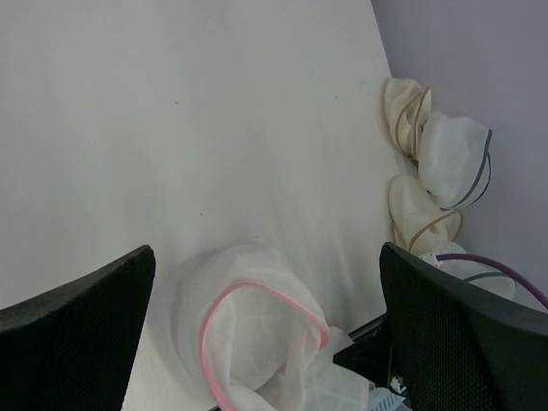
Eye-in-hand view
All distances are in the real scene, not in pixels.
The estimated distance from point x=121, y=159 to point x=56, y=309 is 13 inches.
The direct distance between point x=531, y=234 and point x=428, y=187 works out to 8 inches.
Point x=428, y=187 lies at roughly 30 inches from the camera.
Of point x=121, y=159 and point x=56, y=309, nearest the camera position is point x=56, y=309.
